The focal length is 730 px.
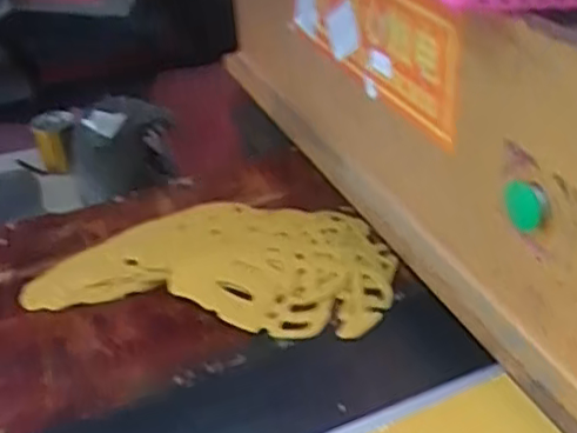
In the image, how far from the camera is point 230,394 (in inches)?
26.82

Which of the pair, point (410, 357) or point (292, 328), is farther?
point (292, 328)

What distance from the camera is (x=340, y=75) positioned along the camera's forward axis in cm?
76.9

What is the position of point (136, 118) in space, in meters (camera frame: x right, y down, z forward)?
(-0.226, -0.147, 1.096)

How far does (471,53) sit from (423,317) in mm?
267

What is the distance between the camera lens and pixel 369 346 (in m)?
0.702

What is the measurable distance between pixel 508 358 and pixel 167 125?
2.665ft

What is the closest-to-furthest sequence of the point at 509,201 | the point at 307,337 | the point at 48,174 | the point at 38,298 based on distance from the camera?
the point at 509,201, the point at 307,337, the point at 38,298, the point at 48,174

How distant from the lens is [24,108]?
237.5 centimetres

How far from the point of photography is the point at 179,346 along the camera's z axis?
2.435 feet

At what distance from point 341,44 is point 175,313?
1.080 feet

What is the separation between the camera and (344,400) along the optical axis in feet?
2.131

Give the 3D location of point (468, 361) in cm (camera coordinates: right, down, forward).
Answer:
(15.8, 12.8, 63.3)

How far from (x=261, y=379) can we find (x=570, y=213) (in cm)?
33.4

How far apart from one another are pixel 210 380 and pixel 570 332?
33.6 cm

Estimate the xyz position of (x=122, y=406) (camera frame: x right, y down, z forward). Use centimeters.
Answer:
(-15.7, 18.0, 69.5)

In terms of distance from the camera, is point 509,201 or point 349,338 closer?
point 509,201

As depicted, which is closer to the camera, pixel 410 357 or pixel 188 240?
pixel 410 357

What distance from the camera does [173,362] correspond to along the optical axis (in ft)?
2.384

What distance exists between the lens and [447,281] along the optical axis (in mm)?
698

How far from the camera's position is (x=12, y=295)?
2.734 ft

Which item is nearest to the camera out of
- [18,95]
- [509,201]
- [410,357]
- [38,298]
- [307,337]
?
[509,201]

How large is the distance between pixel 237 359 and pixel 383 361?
14.9 centimetres
